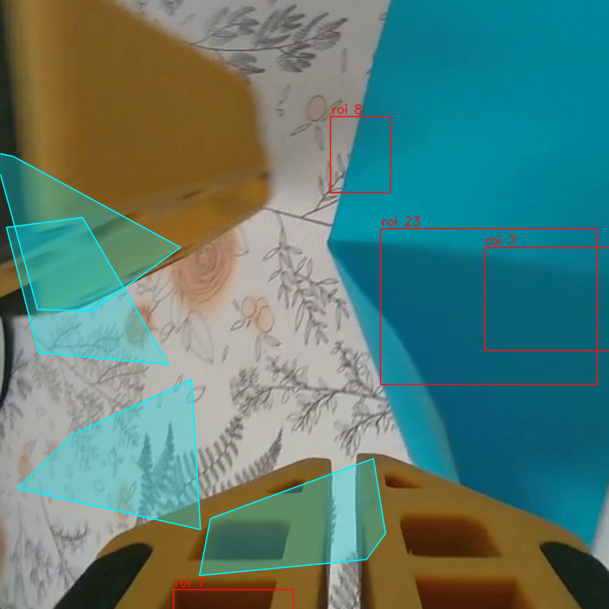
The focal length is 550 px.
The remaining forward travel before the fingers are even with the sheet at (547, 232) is 5.7cm.
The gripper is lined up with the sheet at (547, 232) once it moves 5.0cm right and 2.5cm up.
